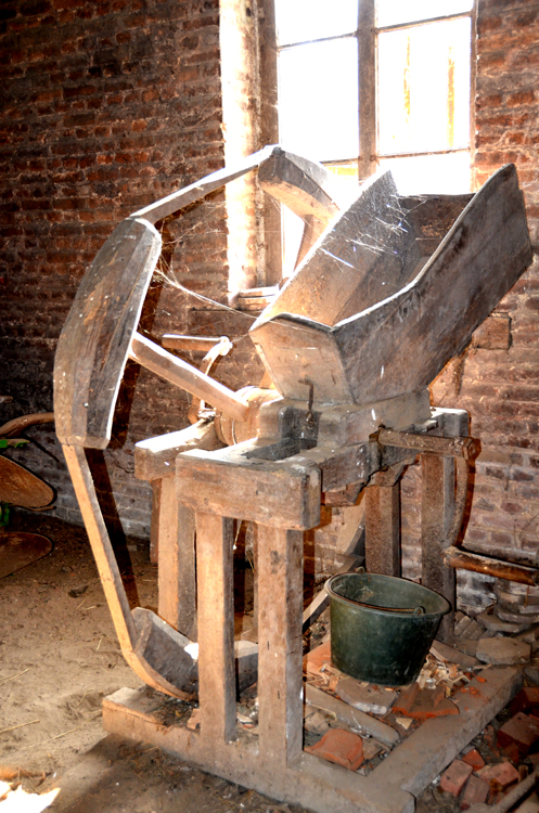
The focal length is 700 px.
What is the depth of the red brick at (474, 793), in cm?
249.8
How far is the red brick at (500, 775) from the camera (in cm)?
256.1
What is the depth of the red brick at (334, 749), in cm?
255.5
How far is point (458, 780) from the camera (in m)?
2.543
